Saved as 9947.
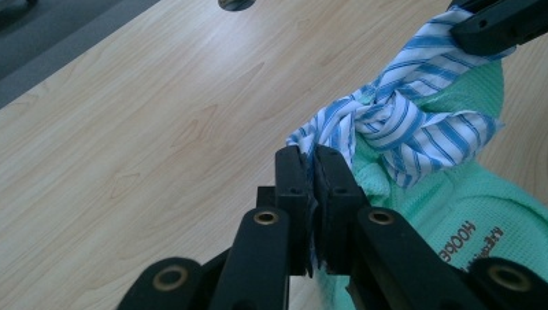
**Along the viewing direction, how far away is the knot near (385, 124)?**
~102 mm

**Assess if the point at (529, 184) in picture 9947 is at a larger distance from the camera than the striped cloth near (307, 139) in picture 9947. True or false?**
True

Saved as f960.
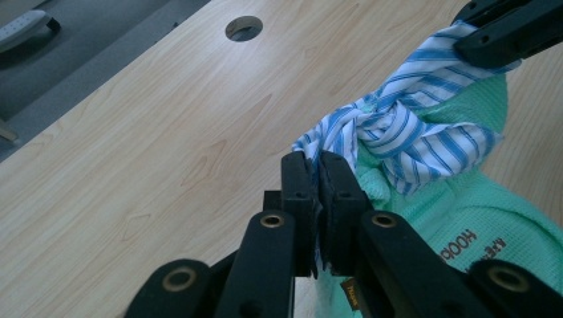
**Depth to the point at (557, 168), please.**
~234 mm

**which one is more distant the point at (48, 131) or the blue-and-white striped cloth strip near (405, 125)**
The point at (48, 131)

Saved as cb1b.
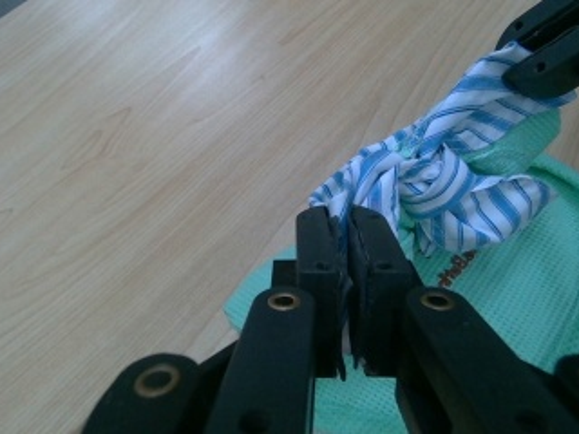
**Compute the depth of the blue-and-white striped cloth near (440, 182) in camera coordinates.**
~105 mm

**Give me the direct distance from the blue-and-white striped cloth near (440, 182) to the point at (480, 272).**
~103 mm

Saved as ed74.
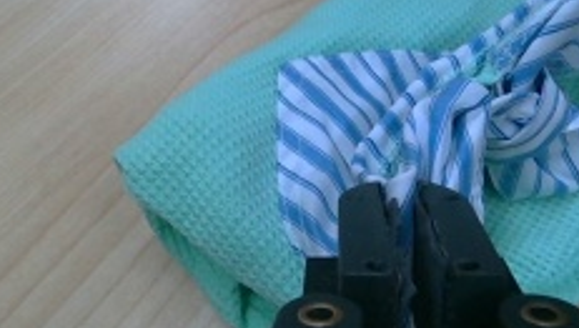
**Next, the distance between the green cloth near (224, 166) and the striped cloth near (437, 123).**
~48 mm

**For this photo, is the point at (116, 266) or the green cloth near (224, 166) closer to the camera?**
The green cloth near (224, 166)

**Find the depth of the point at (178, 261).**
~157 mm

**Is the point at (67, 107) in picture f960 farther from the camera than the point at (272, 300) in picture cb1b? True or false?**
True

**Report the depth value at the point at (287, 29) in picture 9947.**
~339 mm

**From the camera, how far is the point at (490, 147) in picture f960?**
~113 mm

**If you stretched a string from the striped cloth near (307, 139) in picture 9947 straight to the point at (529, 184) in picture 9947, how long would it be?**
~241 mm

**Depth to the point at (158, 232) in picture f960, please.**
~251 mm

